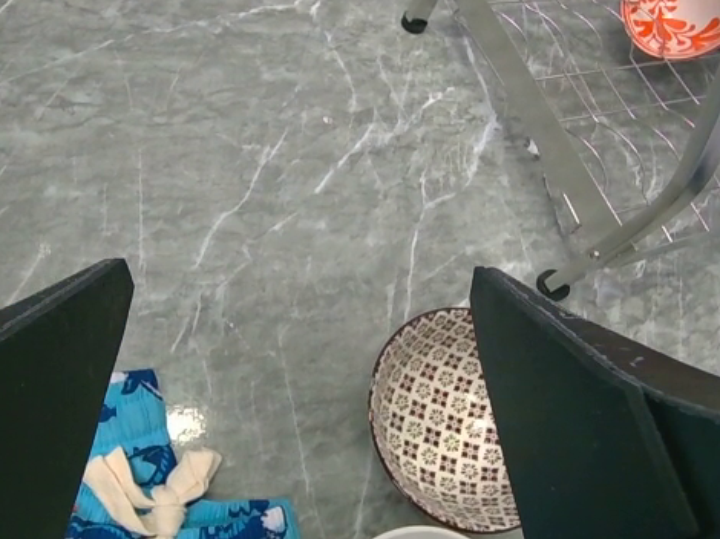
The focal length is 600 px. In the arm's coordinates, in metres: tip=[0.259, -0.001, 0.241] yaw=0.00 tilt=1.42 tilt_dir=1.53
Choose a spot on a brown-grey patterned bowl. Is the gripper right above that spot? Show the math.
Brown-grey patterned bowl: at (448, 424)
Where the gripper would land: (226, 435)
Error right in the picture ≈ 0.133 m
Error up in the picture ≈ 0.011 m
Picture right, in the arm's axes = (cos(yaw), sin(yaw)) = (cos(0.00), sin(0.00)) = (1.000, 0.000)
Picture up, in the arm's axes = (-sin(yaw), cos(yaw)) = (0.000, 1.000)
Move = error right · picture right + error up · picture up = 0.133 · (1.000, 0.000) + 0.011 · (0.000, 1.000) = (0.133, 0.011) m
Target = tip + move = (0.259, -0.001) + (0.133, 0.011) = (0.392, 0.010) m
Distance to move = √(0.133² + 0.011²) = 0.133 m
Lined up (within 0.02 m)? 0.133 ≥ 0.02, so no
